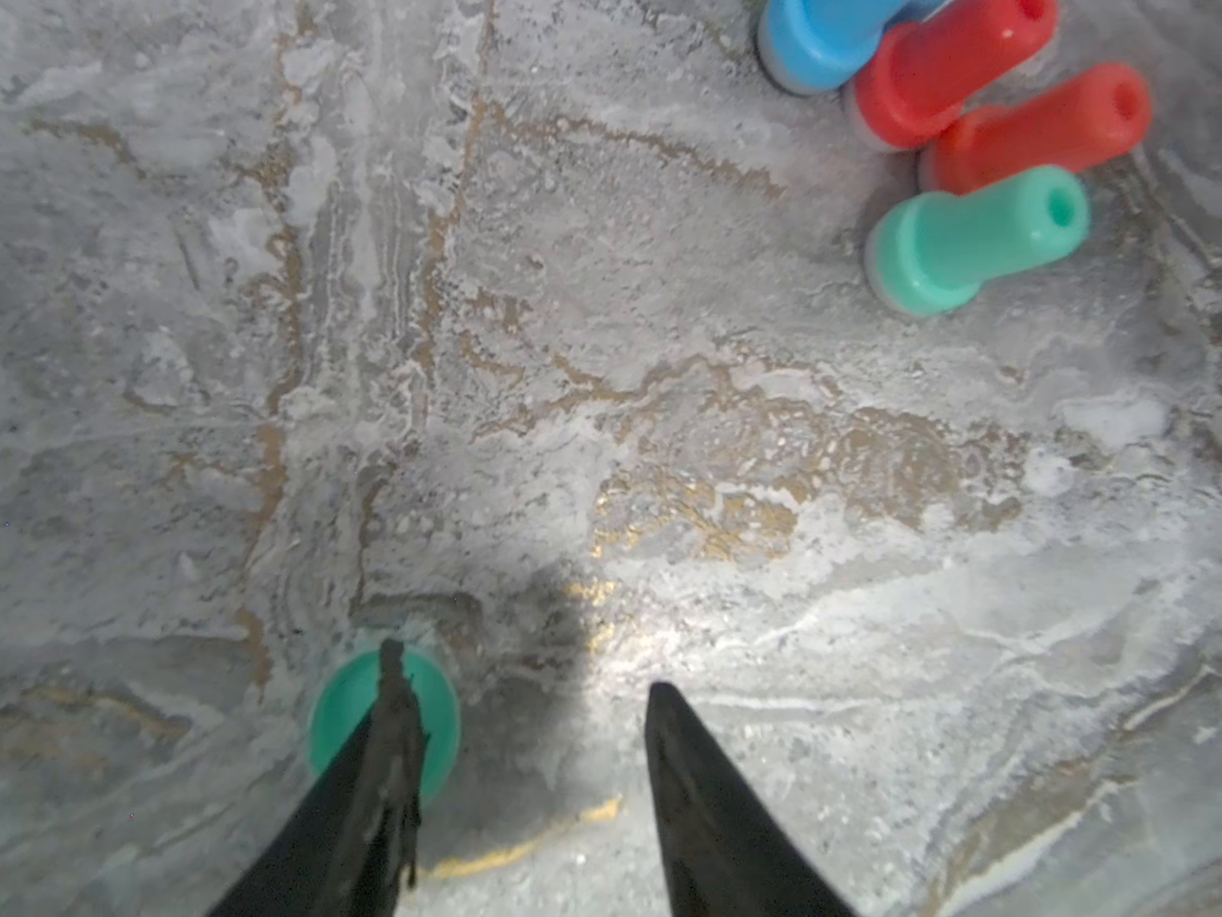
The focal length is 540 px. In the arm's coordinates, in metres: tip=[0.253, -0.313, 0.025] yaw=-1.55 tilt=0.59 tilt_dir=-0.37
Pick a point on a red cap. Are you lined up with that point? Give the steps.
Red cap: pixel (1084, 123)
Going straight down, the gripper lands at: (515, 680)
Gap right in the image ≈ 0.107 m
Gap up in the image ≈ 0.104 m
Image right, in the arm's axes = (cos(yaw), sin(yaw)) = (cos(-1.55), sin(-1.55)) = (0.021, -1.000)
Image up, in the arm's axes = (-sin(yaw), cos(yaw)) = (1.000, 0.021)
Move = gap right × image right + gap up × image up = 0.107 × (0.021, -1.000) + 0.104 × (1.000, 0.021) = (0.106, -0.105) m
New position = tip + move = (0.253, -0.313) + (0.106, -0.105) = (0.359, -0.418) m
Distance to move = √(0.106² + (-0.105)²) = 0.149 m
Lined up (within 0.02 m)? 0.149 ≥ 0.02, so no
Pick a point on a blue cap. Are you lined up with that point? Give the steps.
Blue cap: pixel (833, 3)
Going straight down, the gripper lands at: (515, 680)
Gap right in the image ≈ 0.066 m
Gap up in the image ≈ 0.133 m
Image right, in the arm's axes = (cos(yaw), sin(yaw)) = (cos(-1.55), sin(-1.55)) = (0.021, -1.000)
Image up, in the arm's axes = (-sin(yaw), cos(yaw)) = (1.000, 0.021)
Move = gap right × image right + gap up × image up = 0.066 × (0.021, -1.000) + 0.133 × (1.000, 0.021) = (0.134, -0.063) m
New position = tip + move = (0.253, -0.313) + (0.134, -0.063) = (0.387, -0.376) m
Distance to move = √(0.134² + (-0.063)²) = 0.148 m
Lined up (within 0.02 m)? 0.148 ≥ 0.02, so no
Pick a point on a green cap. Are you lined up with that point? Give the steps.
Green cap: pixel (945, 243)
Going straight down, the gripper lands at: (515, 680)
Gap right in the image ≈ 0.089 m
Gap up in the image ≈ 0.084 m
Image right, in the arm's axes = (cos(yaw), sin(yaw)) = (cos(-1.55), sin(-1.55)) = (0.021, -1.000)
Image up, in the arm's axes = (-sin(yaw), cos(yaw)) = (1.000, 0.021)
Move = gap right × image right + gap up × image up = 0.089 × (0.021, -1.000) + 0.084 × (1.000, 0.021) = (0.086, -0.087) m
New position = tip + move = (0.253, -0.313) + (0.086, -0.087) = (0.339, -0.400) m
Distance to move = √(0.086² + (-0.087)²) = 0.122 m
Lined up (within 0.02 m)? 0.122 ≥ 0.02, so no
